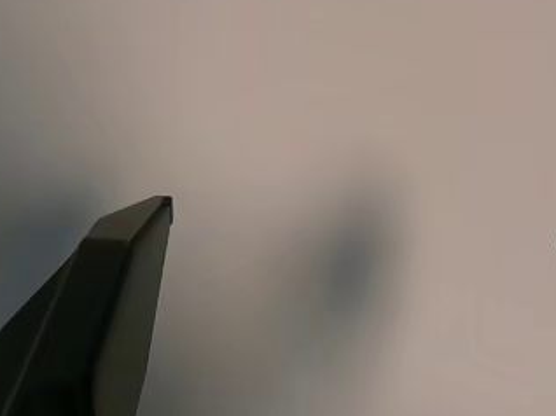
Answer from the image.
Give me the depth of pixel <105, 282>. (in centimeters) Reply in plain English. The camera sees pixel <105, 282> at a depth of 9.2 cm.
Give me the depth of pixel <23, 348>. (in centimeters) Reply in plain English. The camera sees pixel <23, 348> at a depth of 8.3 cm.
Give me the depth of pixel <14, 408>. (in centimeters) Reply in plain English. The camera sees pixel <14, 408> at a depth of 7.5 cm.
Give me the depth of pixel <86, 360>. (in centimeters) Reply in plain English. The camera sees pixel <86, 360> at a depth of 8.0 cm.
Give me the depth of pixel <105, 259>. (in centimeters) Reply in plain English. The camera sees pixel <105, 259> at a depth of 9.6 cm.
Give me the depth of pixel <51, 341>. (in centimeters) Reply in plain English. The camera sees pixel <51, 341> at a depth of 8.2 cm.
